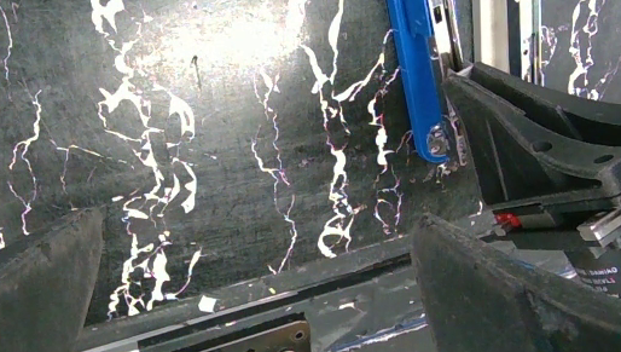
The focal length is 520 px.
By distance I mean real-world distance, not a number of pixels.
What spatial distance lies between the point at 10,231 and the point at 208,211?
0.119 metres

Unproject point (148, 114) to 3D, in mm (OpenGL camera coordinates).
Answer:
(-93, 35, -292)

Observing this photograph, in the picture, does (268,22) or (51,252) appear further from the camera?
(268,22)

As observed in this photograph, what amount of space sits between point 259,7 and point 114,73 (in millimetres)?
89

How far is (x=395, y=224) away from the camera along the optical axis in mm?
411

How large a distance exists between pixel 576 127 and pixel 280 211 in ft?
0.605

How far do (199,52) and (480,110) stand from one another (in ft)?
0.513

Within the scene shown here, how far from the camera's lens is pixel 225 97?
30.7 centimetres

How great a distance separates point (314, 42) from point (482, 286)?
234 millimetres

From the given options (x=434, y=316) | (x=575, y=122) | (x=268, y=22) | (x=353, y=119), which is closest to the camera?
(x=434, y=316)

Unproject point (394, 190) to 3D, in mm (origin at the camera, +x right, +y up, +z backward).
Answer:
(61, -10, -395)

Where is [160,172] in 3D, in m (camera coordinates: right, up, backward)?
(-0.092, 0.002, -0.311)

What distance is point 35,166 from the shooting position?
27.9cm

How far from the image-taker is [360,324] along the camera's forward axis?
450 mm

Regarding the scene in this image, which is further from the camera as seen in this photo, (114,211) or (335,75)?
(335,75)

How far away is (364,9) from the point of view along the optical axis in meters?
0.319

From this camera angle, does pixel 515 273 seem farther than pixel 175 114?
No

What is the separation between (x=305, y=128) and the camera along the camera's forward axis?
33.9 cm

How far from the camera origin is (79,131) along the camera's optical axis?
28.0cm

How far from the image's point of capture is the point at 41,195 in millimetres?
287

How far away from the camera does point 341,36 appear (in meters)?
0.320

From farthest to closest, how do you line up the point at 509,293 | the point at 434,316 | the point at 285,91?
the point at 285,91 → the point at 434,316 → the point at 509,293

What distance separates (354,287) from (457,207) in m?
0.104
